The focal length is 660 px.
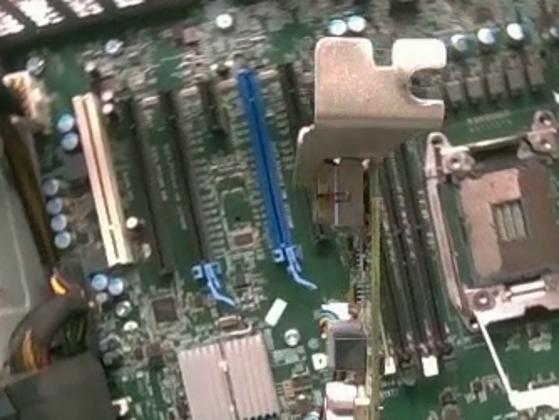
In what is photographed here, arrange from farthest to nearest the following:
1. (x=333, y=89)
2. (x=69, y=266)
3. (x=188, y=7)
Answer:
(x=188, y=7), (x=69, y=266), (x=333, y=89)

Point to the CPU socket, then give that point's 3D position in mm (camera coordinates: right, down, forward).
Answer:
(512, 228), at (119, 9, 333)

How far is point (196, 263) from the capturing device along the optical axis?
33.9 centimetres

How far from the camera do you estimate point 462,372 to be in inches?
12.92

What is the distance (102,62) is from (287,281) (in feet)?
0.48

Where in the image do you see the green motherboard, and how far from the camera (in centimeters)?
[188,297], 33.8 centimeters

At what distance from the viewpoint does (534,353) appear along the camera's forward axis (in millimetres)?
328

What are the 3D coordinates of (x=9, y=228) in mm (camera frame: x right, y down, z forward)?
(-127, 9, 315)

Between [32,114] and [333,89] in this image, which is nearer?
[333,89]

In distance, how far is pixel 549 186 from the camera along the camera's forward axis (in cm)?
33.2

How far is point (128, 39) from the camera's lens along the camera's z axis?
0.35 meters

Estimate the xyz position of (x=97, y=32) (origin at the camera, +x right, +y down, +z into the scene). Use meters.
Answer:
(-0.093, -0.090, 0.353)

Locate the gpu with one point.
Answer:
(340, 380)

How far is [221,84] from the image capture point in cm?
34.7

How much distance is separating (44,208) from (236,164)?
0.10m

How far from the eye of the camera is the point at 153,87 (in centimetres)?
34.9

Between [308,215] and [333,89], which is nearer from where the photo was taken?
[333,89]

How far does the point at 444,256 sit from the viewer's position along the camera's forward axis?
0.33 m

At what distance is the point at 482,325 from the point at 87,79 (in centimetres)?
23.4

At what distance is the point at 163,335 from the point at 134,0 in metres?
0.17
